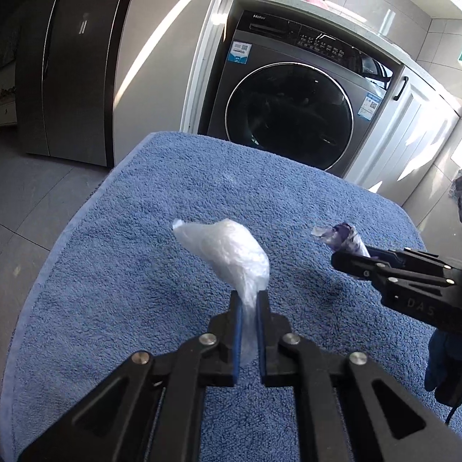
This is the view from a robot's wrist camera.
Prompt: Horizontally in the photo, is the path from the grey washing machine at (295, 100) to the blue towel at (146, 220) to the right or to the left?
Response: left

Prompt: To put the wrapper where the blue towel at (146, 220) is, should it go right or left in the photo?
Response: left

Prompt: Considering only width, is the wrapper narrow enough to pass between fingers opened to 0.05 meters?
Response: Yes

Prompt: When the wrapper is moved over to the grey washing machine at (295, 100), does it end up farther from the camera or closer to it?
Response: farther

